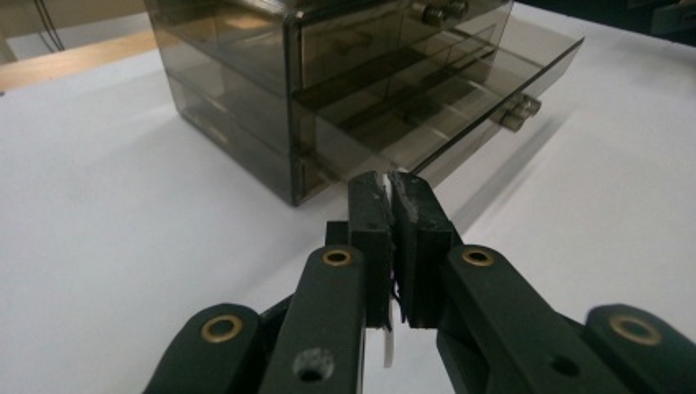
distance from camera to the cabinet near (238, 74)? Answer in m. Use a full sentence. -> Looking through the camera, the cabinet near (238, 74) is about 0.176 m away.
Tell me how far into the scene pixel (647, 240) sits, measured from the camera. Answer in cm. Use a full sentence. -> Pixel (647, 240) has a depth from the camera of 20.8 cm.
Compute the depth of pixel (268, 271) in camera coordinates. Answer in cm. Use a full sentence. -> In this image, the depth of pixel (268, 271) is roughly 17.6 cm.
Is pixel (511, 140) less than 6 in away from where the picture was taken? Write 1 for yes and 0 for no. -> 0
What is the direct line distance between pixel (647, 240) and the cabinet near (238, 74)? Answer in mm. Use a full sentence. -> The Euclidean distance from pixel (647, 240) to the cabinet near (238, 74) measures 248 mm.
